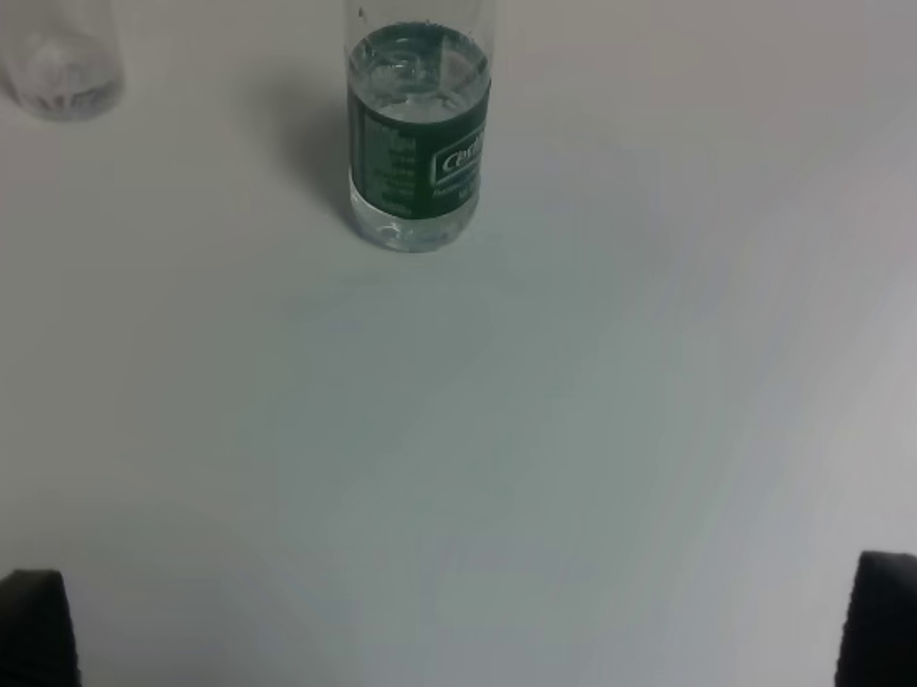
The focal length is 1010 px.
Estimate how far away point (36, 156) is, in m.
0.481
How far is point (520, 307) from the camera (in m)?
0.445
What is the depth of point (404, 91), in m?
0.389
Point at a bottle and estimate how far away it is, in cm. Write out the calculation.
Location: (418, 139)
Edge pixels: (347, 126), (485, 126)
Apparent span = 485 - 347 = 138 px
Physical span ≈ 5.6 cm
Distance from the camera = focal length × physical span / apparent span = 1010 × 5.6 / 138 = 41.0 cm
